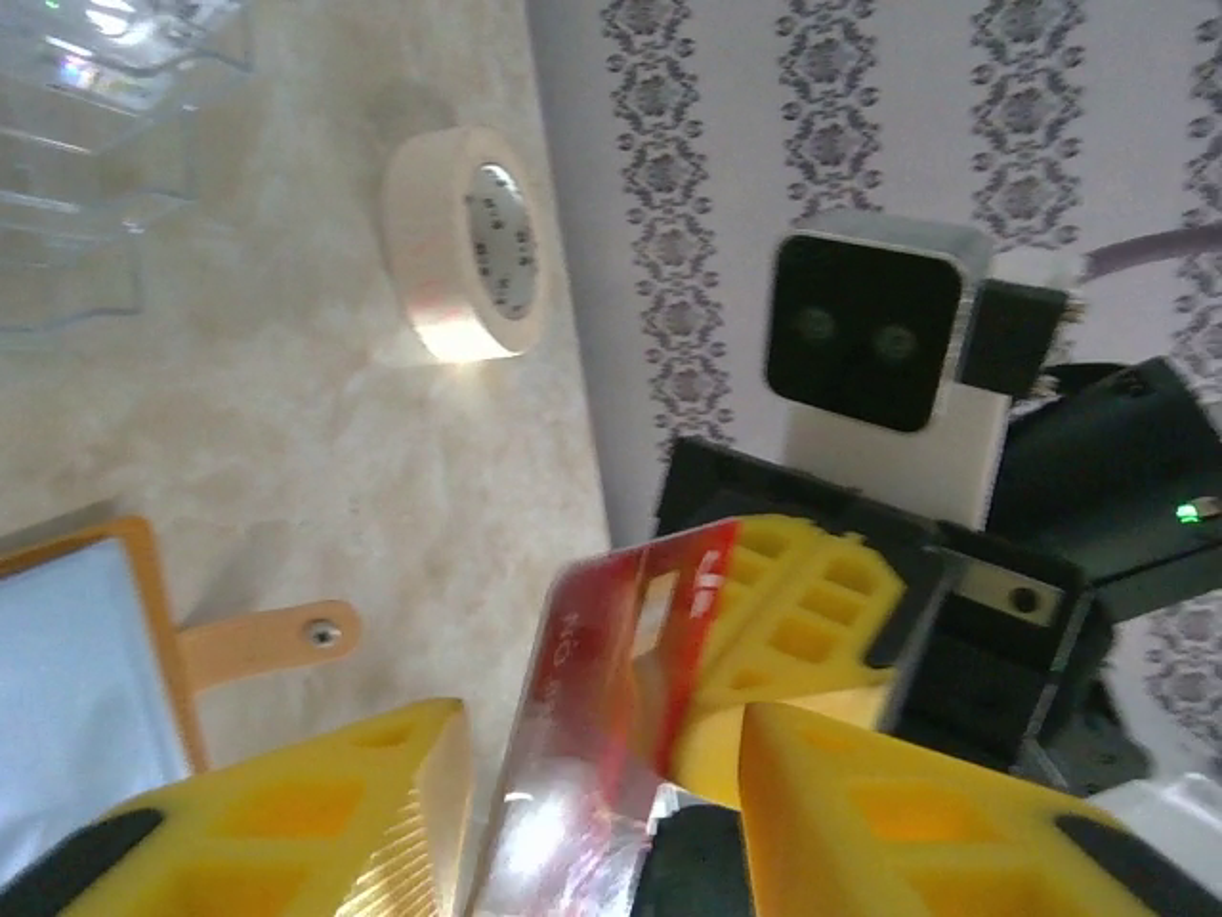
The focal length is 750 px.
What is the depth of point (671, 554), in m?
0.096
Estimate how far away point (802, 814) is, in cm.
6.8
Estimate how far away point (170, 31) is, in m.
0.157
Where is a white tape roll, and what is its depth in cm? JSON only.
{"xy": [468, 262], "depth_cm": 35.0}
